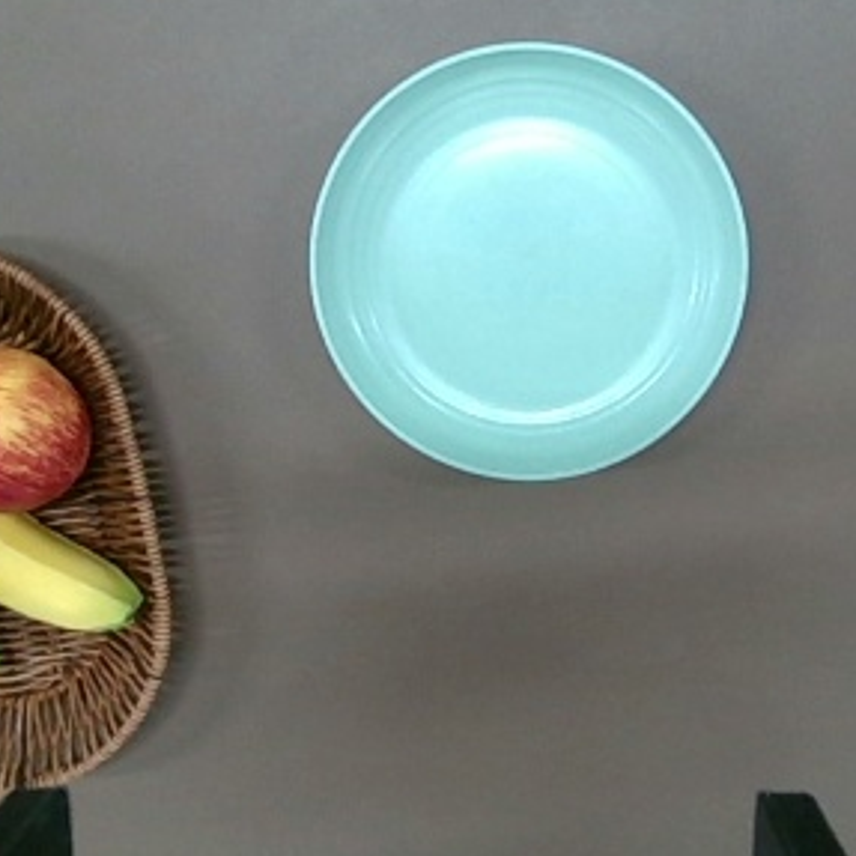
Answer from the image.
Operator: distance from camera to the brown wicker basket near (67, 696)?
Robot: Approximately 58.5 centimetres.
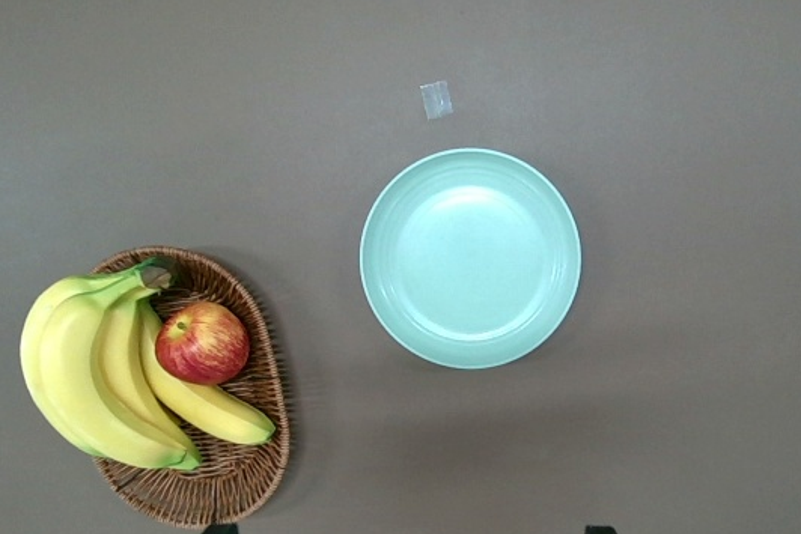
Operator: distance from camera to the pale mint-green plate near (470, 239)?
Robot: Approximately 53.8 centimetres.
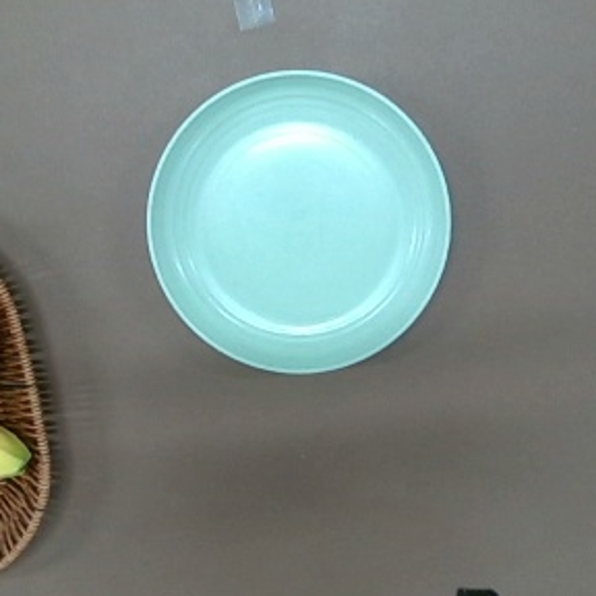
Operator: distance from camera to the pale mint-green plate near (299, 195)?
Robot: Approximately 53.8 centimetres.
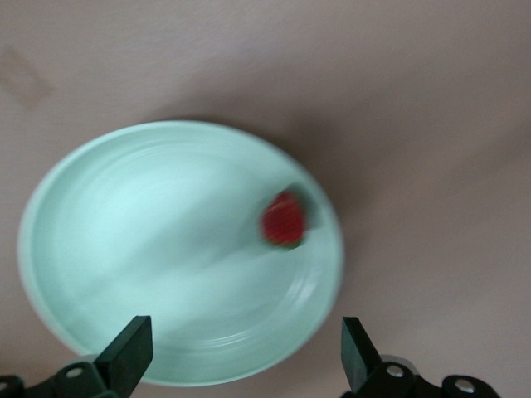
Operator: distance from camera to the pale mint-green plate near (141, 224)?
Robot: Approximately 21.4 centimetres.
